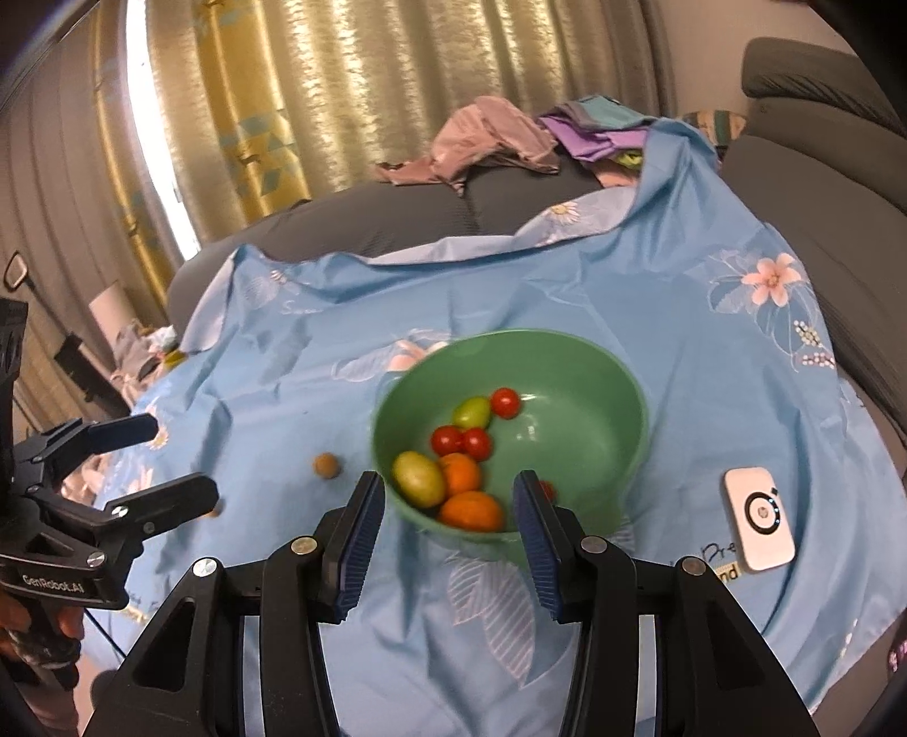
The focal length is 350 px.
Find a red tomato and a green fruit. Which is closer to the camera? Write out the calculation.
Red tomato: at (505, 400), depth ≈ 32.7 cm
Green fruit: at (417, 474), depth ≈ 23.8 cm
Compare the depths: 23.8 < 32.7
Answer: green fruit
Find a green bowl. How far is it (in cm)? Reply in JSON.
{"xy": [577, 431], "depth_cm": 29.6}
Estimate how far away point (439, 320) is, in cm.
49.1
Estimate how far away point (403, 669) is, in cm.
17.4
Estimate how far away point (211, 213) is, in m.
0.836
